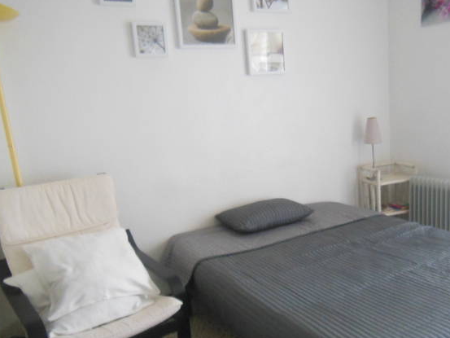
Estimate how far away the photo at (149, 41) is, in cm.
280.5
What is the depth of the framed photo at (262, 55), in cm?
325.1
